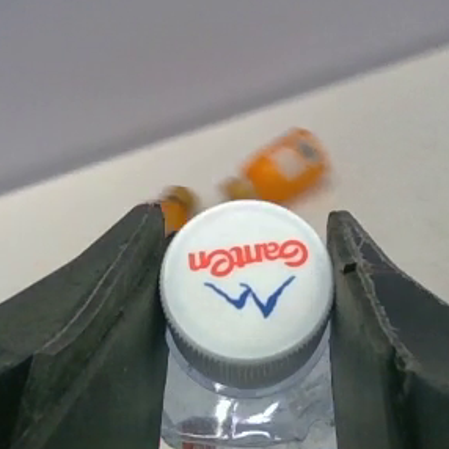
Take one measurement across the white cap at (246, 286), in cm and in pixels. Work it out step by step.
Real span ≈ 3.2 cm
Opposite edges: (246, 201), (246, 386)
Apparent span = 386 - 201 = 185 px
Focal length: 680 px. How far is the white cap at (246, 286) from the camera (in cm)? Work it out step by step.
Depth = focal length * real span / apparent span = 680 * 3.2 / 185 = 11.8 cm
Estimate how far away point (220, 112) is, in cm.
90.4
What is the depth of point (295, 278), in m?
0.11
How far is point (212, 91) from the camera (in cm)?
87.7
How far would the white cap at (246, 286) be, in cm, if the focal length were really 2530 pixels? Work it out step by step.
Depth = focal length * real span / apparent span = 2530 * 3.2 / 185 = 43.8 cm
